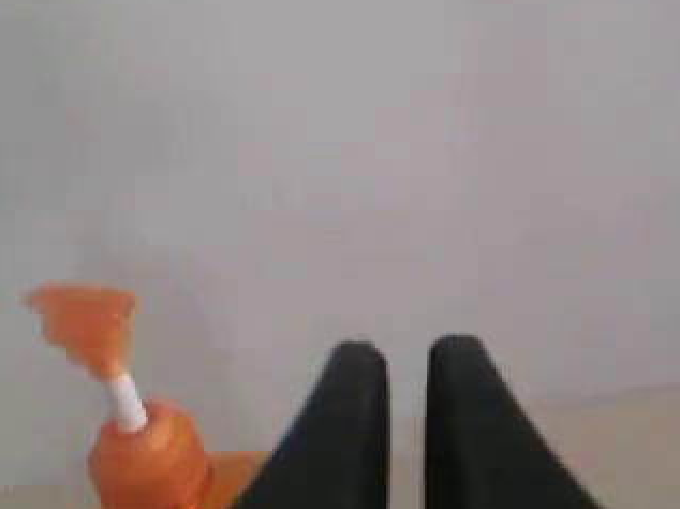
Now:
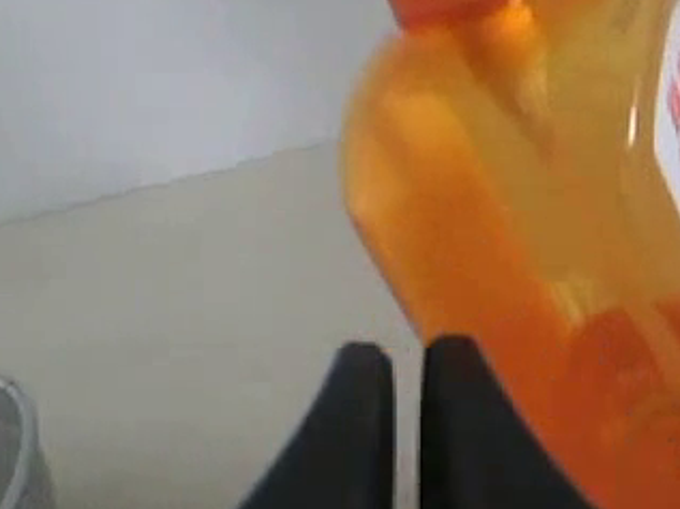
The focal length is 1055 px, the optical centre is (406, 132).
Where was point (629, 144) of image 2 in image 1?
out of view
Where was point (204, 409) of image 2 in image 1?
out of view
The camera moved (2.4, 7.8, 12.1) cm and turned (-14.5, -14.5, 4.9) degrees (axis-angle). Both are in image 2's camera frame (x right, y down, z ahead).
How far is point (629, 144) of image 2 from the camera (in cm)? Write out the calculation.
In image 1: out of view, so can't triangulate
Estimated depth ~ 18.2 cm
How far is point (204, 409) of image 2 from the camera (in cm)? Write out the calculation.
In image 1: out of view, so can't triangulate
Estimated depth ~ 52.8 cm
